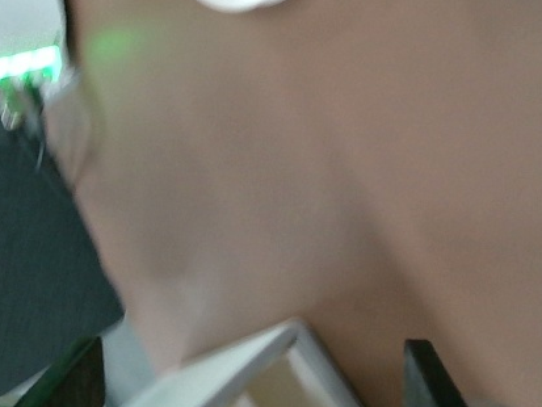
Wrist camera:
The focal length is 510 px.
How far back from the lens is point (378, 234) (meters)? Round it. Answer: 0.36 m.
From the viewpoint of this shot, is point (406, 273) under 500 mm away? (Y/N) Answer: Y.
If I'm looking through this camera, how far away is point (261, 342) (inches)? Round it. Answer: 18 in.
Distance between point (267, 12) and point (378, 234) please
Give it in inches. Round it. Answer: 7 in.
